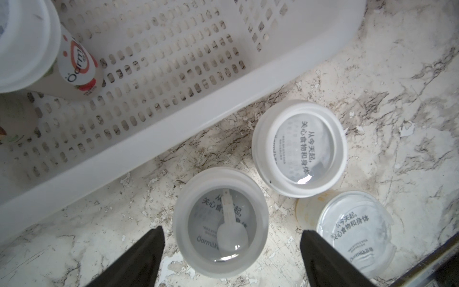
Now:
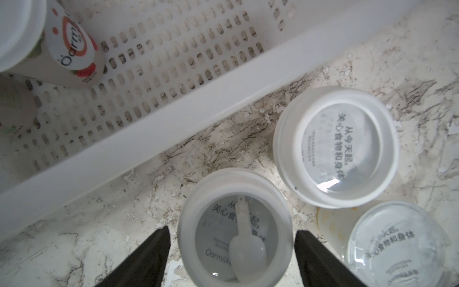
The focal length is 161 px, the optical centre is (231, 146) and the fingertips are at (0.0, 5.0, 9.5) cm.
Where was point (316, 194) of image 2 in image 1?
[286, 186]
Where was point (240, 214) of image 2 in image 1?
[225, 205]
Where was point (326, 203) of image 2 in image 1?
[294, 193]
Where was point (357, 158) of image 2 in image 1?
[318, 156]
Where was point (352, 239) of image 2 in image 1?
[319, 224]
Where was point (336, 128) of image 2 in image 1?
[301, 132]
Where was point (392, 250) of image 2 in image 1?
[352, 232]
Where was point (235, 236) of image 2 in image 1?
[221, 224]
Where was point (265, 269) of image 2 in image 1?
[246, 249]
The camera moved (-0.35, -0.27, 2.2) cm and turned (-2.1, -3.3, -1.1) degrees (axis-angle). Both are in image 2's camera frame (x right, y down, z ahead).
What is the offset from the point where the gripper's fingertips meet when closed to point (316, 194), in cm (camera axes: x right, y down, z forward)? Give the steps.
Match in image 1: (286, 186)
Lens distortion: small
With the camera's turn undone = (286, 186) rotated by (2.1, 3.3, 1.1) degrees = (295, 182)
Disparity in x = 295 - 316 = -21 px
Pixels from centre = 295 - 231 = 64 px
Depth = (focal length * move right - pixels from centre * move ahead) / disparity = (161 * (-0.35) - 64 * 2.2) / (-21) = (-56.35 - 140.8) / (-21) = -197.15 / (-21) = 9.4 cm
Right of the camera ≈ 5.0 cm
Down from the camera ≈ 2.6 cm
From the fingertips = (right, down, depth) - fingertips = (5.0, 2.6, 9.4) - (0.0, 5.0, 9.5) = (5.0, -2.4, -0.1) cm
Would the fingertips close on that exact spot? no
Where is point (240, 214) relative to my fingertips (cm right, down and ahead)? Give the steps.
Match in image 1: (225, 205)
Lens distortion: small
With the camera's turn undone = (225, 205) rotated by (2.1, 3.3, 1.1) degrees = (233, 198)
Disparity in y = 198 - 214 = -16 px
Pixels from centre = 198 - 146 = 52 px
Depth = (focal length * move down - pixels from centre * move ahead) / disparity = (161 * (-0.27) - 52 * 2.2) / (-16) = (-43.47 - 114.4) / (-16) = -157.87 / (-16) = 9.9 cm
Right of the camera ≈ 0.5 cm
Down from the camera ≈ 3.9 cm
From the fingertips = (right, down, depth) - fingertips = (0.5, 3.9, 9.9) - (0.0, 5.0, 9.5) = (0.5, -1.1, 0.4) cm
Would the fingertips close on that exact spot? maybe
